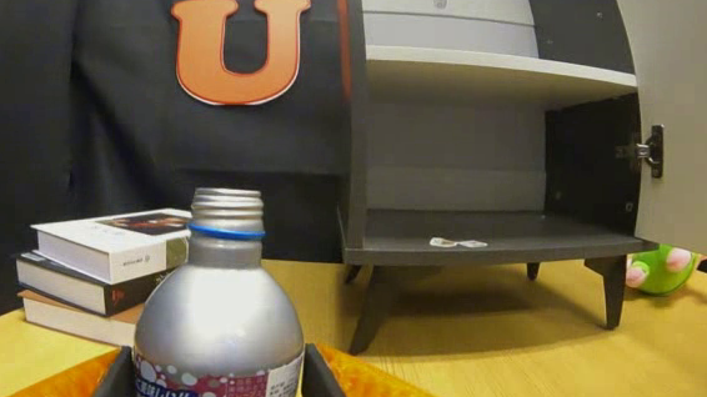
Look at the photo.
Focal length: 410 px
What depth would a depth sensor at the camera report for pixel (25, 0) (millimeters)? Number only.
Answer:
525
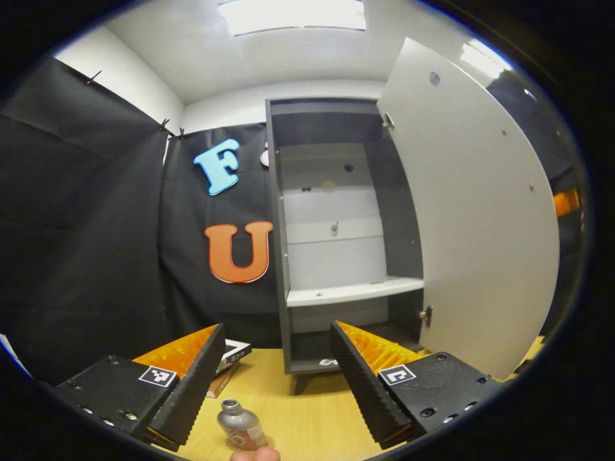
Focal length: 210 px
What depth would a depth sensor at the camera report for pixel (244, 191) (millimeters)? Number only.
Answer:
933
